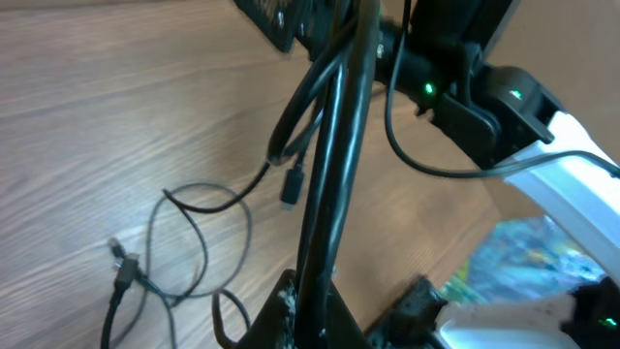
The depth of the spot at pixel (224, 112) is 59.4 centimeters.
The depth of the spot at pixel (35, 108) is 45.1 centimeters.
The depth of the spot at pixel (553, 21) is 68.5 centimeters.
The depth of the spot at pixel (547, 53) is 71.4 centimeters.
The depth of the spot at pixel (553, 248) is 88.0 centimeters.
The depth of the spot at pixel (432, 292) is 68.3 centimeters.
